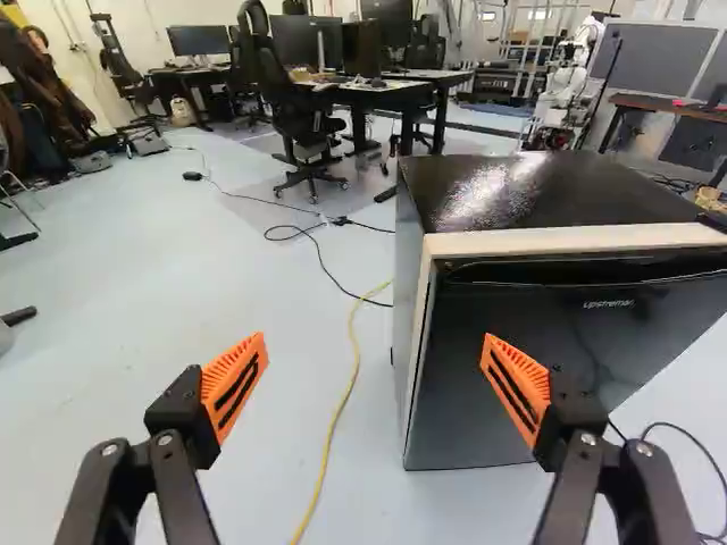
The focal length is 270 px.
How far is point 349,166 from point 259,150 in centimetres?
139.2

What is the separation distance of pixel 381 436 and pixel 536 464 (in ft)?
1.63

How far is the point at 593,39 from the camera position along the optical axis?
6.786 feet

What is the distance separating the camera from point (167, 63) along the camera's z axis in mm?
4081

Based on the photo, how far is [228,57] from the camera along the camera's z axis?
3.83m

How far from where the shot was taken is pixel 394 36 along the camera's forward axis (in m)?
1.96

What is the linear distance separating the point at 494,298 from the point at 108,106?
21.502ft

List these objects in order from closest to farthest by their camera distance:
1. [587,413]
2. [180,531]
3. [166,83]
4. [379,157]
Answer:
[180,531]
[587,413]
[379,157]
[166,83]

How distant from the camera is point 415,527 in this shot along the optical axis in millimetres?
731

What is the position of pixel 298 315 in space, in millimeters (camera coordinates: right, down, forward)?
(-380, 148, 1323)

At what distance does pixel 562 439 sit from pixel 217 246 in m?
2.06

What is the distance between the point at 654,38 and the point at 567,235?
335.6 cm

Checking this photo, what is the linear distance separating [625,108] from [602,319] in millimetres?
2999

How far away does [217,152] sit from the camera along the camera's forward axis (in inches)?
134.79

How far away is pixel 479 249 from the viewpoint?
0.35 meters

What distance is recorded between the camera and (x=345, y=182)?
2.50 meters

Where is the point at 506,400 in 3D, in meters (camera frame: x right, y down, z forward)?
(0.072, 0.064, 0.150)

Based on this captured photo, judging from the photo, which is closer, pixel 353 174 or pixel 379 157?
pixel 353 174

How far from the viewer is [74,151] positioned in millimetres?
2891

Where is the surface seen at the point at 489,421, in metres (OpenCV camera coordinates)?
(0.258, 0.312, 0.616)

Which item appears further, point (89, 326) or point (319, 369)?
point (89, 326)

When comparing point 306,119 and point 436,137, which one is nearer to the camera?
point 306,119

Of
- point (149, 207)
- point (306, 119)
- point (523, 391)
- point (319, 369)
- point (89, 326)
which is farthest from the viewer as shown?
point (149, 207)
